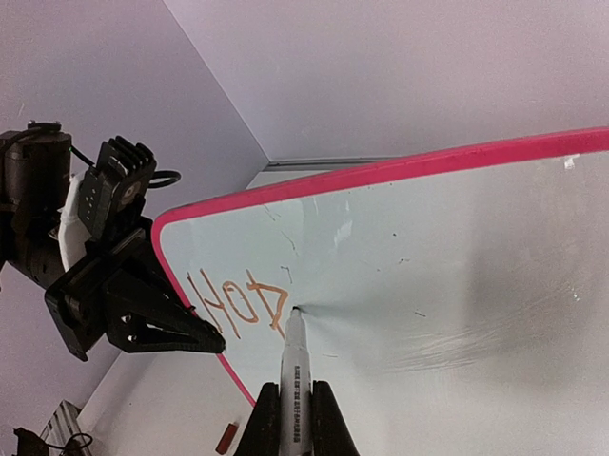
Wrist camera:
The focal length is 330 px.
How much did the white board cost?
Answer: Can't tell from the photo
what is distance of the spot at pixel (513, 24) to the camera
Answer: 0.306 meters
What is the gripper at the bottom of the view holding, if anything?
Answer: A pale, pen-like object with a dark tip
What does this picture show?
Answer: A white board with a pinkish-red edge and orange handwriting on it, with a black robotic gripper at its left edge and a pale, pen-like object with a dark tip pointing at the board from below.
